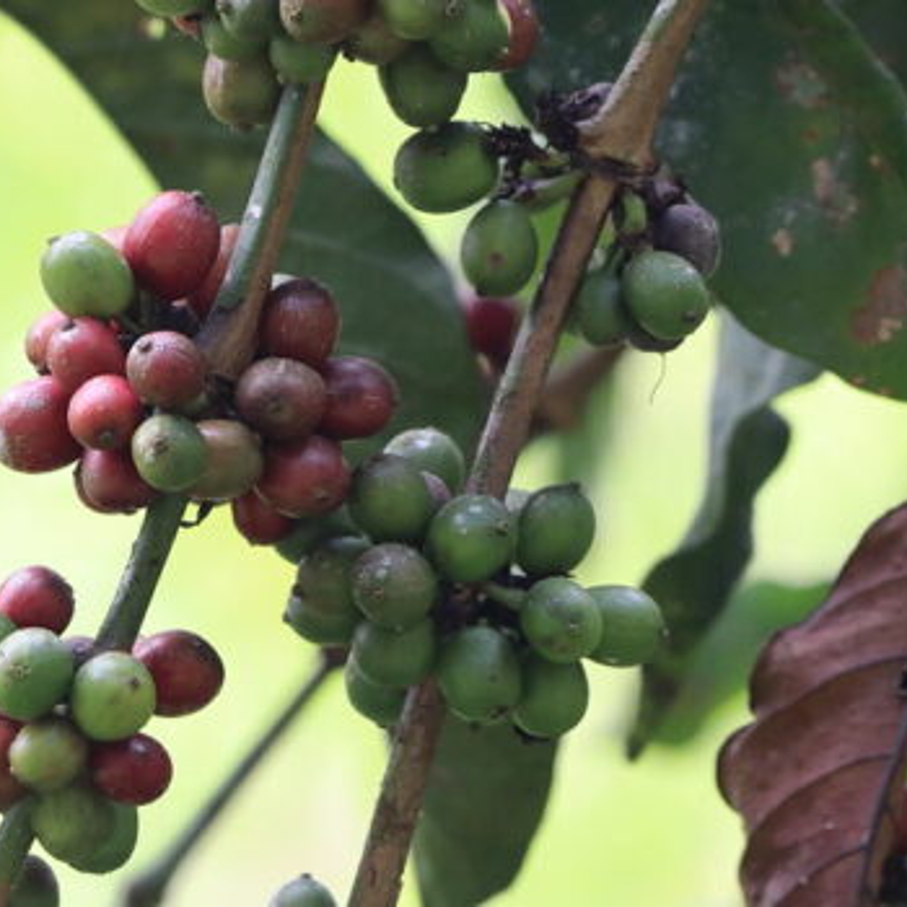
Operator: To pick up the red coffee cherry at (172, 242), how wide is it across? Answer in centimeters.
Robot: About 1.2 centimeters
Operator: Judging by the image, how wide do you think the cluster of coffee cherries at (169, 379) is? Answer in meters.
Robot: About 0.046 meters
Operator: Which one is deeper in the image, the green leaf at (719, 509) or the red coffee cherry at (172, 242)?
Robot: The green leaf
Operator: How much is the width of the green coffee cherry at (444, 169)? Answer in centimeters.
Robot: About 1.1 centimeters
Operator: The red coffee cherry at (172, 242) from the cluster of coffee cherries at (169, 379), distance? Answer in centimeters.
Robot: About 2.5 centimeters
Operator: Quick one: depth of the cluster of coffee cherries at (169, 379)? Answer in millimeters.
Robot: About 434 millimeters
